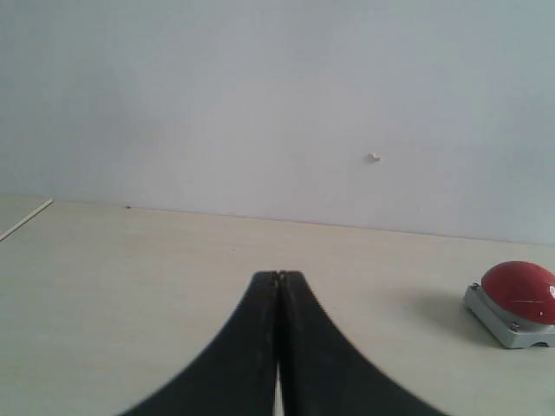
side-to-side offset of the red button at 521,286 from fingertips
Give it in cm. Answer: 26.1 right
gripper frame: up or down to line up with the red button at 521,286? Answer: down
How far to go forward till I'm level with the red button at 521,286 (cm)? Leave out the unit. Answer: 29.5
